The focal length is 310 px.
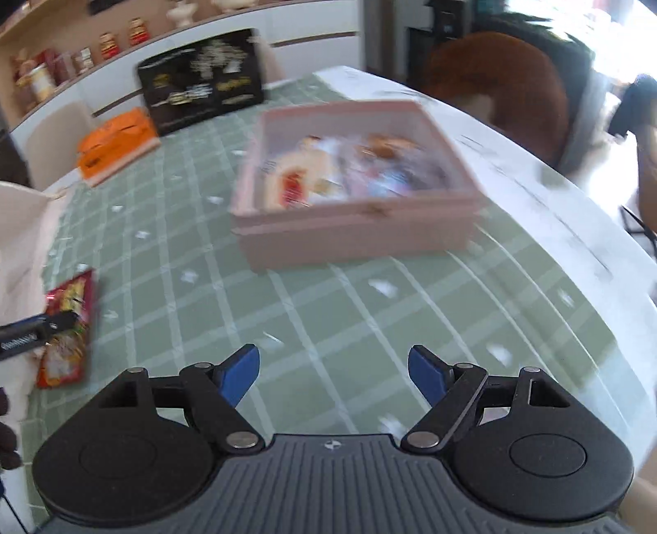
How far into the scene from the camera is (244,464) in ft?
0.16

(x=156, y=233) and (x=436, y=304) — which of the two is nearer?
(x=436, y=304)

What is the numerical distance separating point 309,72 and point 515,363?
1.41 m

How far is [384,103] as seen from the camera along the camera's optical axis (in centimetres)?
33.0

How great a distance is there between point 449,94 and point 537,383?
1.05 m

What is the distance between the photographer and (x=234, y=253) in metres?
0.28

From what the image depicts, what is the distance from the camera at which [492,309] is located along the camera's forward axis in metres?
0.23

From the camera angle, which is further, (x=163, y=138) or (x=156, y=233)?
(x=163, y=138)

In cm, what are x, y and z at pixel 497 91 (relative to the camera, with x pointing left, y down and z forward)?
(-49.0, -55.4, 68.9)

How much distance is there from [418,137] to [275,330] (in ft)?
0.96

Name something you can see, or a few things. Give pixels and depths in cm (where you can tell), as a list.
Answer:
- red packet [68, 329]
- brown chair [493, 78]: 69.6 cm
- pink box [353, 234]: 23.9 cm

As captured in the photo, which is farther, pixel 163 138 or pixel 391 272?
pixel 163 138

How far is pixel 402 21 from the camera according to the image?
6.711 ft

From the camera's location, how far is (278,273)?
26.5cm

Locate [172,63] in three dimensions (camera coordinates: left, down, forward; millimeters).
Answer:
(286, -385, 393)

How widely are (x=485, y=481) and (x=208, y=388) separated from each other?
68mm

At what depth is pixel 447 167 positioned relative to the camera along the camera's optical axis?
286 mm

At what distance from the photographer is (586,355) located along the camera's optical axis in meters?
0.19
